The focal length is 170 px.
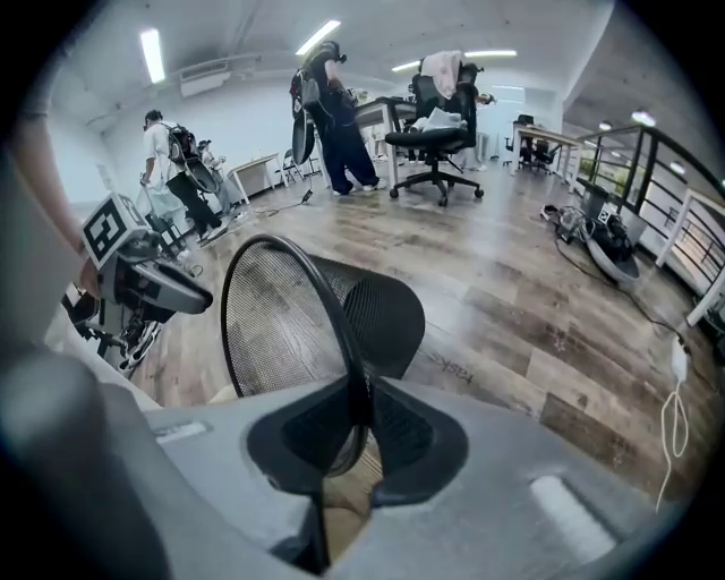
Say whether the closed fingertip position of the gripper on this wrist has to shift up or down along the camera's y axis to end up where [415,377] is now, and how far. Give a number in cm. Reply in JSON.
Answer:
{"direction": "down", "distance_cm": 13.2}

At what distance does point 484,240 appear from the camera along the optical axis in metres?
0.650

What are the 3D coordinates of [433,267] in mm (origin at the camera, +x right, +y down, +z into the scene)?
(245, -85, 576)

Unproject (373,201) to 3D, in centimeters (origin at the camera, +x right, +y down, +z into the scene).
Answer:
(7.3, -72.0, 125.6)

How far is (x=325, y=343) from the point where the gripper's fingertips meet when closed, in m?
0.353

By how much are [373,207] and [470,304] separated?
970 mm

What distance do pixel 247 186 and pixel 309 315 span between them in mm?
4553

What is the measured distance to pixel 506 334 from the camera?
1.155 feet

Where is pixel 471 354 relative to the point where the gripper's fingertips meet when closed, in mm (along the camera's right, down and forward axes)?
(256, 91, 237)

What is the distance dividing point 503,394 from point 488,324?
180mm

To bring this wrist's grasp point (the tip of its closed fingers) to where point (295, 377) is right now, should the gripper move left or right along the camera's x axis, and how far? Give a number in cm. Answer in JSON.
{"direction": "left", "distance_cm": 16.4}

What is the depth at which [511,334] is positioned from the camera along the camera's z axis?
1.143 ft

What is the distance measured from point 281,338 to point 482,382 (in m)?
0.531

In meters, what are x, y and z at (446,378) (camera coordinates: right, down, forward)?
(0.176, 0.186, 0.320)

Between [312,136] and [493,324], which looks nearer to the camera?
[493,324]

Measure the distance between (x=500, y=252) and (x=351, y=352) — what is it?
76.9 cm

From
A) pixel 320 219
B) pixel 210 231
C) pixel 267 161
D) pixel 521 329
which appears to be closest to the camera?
pixel 521 329

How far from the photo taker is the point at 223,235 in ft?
5.161

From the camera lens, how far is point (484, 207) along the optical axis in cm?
91.3

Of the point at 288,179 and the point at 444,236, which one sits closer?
the point at 444,236

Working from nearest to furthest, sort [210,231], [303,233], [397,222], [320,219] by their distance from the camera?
[397,222], [303,233], [320,219], [210,231]

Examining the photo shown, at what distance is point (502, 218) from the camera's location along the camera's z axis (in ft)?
2.587

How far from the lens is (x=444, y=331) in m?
0.400

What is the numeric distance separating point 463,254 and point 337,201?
4.122 ft

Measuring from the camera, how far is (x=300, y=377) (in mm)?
376

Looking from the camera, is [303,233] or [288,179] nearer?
[303,233]

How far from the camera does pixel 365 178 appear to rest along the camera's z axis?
1.453m
